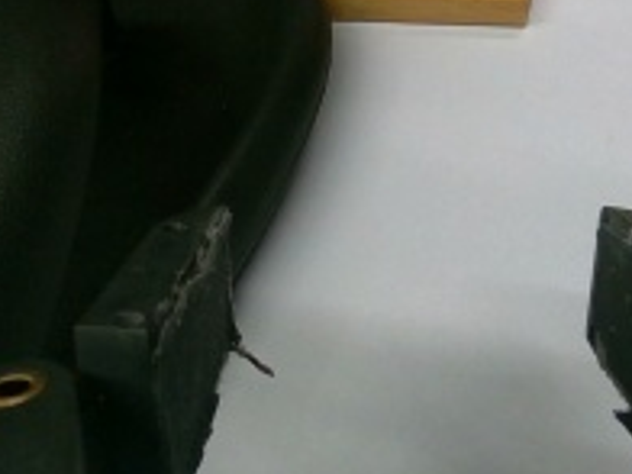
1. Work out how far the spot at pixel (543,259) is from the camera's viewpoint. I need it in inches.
5.9
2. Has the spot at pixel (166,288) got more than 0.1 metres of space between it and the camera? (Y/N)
N.
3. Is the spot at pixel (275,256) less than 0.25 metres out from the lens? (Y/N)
Y.
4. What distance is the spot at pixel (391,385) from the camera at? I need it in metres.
0.142
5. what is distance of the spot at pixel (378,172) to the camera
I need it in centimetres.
17.6
